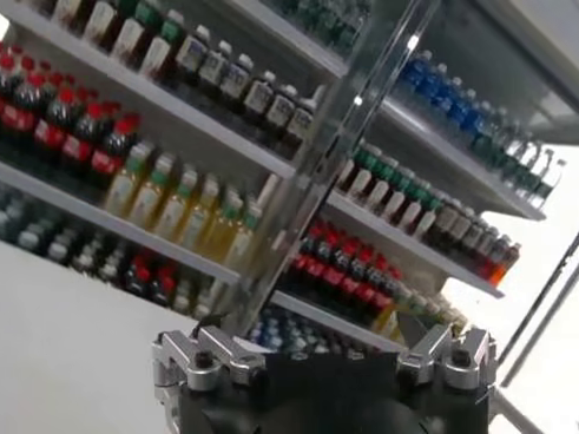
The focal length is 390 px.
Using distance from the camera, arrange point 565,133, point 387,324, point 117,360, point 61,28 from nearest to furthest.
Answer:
point 117,360
point 61,28
point 387,324
point 565,133

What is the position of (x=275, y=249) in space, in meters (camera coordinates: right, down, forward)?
(-0.038, 0.091, 1.087)

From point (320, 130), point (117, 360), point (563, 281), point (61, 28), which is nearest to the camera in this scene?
point (117, 360)

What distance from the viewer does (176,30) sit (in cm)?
103.5

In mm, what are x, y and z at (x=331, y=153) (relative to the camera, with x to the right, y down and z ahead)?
(115, -169, 1049)

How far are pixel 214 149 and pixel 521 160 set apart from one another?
112.6cm

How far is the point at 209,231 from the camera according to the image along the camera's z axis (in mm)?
1136

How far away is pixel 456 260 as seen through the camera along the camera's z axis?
1.420m

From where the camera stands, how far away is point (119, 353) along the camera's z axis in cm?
44.2

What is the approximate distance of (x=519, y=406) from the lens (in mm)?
1261

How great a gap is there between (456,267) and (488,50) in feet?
2.637

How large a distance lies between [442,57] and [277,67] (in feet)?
2.138

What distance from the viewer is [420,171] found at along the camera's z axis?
1.594 meters

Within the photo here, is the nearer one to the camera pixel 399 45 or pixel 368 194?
pixel 399 45

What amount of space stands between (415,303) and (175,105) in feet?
3.367

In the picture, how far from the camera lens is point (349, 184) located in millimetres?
1257

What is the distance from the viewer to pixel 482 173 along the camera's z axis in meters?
1.349

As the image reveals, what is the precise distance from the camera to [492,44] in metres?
1.372

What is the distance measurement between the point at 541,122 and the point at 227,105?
1.366 m

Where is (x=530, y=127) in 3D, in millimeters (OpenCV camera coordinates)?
(1069, -394, 1702)

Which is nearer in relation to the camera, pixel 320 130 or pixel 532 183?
pixel 320 130

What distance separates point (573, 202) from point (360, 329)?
160.3 centimetres

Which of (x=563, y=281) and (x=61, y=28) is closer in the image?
(x=61, y=28)
